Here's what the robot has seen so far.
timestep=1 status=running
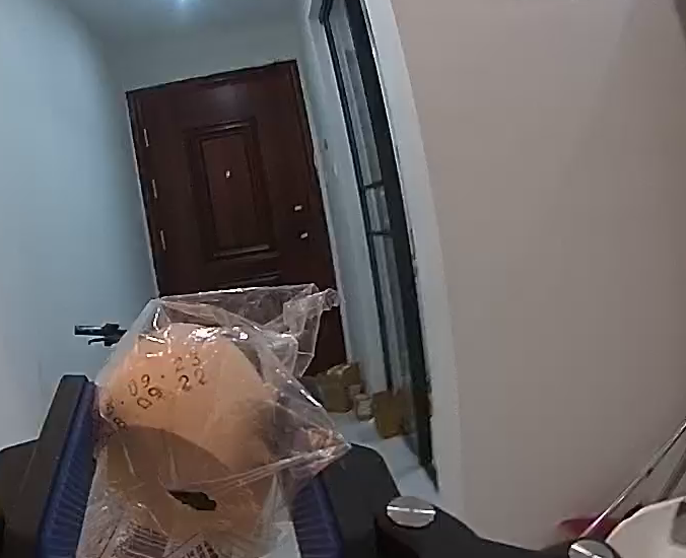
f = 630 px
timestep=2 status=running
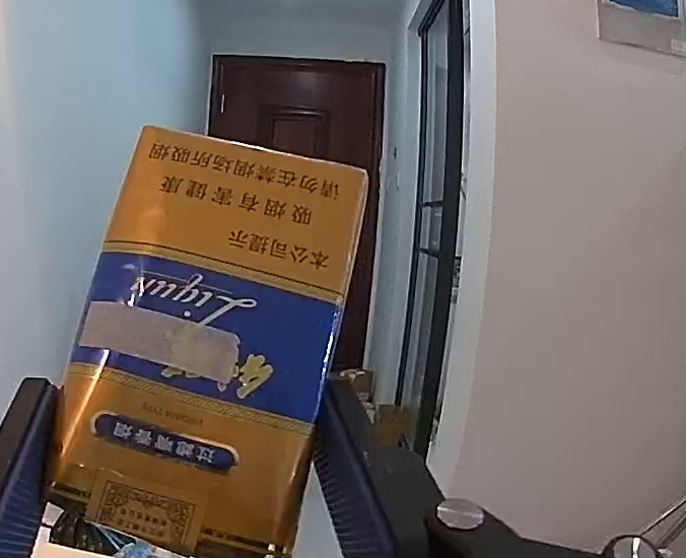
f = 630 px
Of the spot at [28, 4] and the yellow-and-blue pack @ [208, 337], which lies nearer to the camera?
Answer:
yellow-and-blue pack @ [208, 337]
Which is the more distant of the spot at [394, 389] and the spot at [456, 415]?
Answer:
spot at [394, 389]
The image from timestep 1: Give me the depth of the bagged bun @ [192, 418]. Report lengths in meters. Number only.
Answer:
0.10
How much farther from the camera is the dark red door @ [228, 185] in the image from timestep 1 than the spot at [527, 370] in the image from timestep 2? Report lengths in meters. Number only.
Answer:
2.50
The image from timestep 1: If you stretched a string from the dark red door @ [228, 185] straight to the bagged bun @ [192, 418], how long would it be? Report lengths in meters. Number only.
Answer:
4.13
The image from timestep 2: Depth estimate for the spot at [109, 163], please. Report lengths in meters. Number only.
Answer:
2.22
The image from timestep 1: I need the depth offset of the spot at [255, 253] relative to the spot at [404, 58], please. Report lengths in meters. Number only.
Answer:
2.64
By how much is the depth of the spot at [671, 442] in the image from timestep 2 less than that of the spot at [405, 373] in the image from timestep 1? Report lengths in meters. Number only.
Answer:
1.26
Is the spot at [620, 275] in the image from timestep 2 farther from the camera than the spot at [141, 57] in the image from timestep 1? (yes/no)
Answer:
no
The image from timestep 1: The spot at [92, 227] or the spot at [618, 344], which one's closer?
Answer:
spot at [618, 344]
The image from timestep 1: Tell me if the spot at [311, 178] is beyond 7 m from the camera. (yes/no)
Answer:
no
